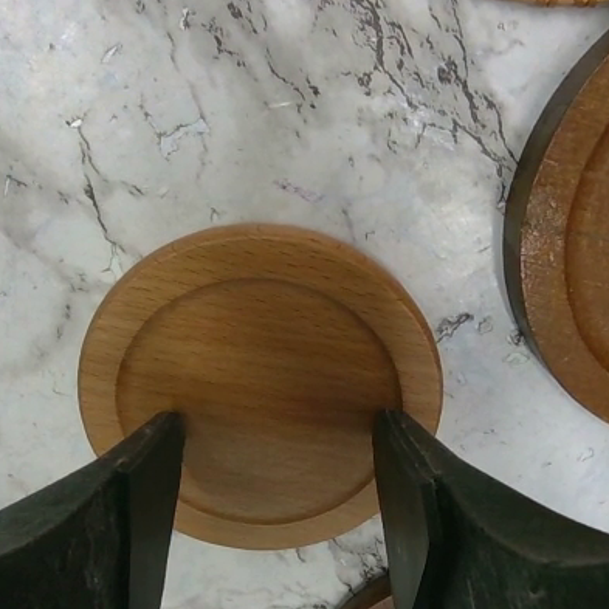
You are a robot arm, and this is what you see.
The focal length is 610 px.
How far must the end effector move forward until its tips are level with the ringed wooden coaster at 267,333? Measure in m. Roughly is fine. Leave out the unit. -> 0.01
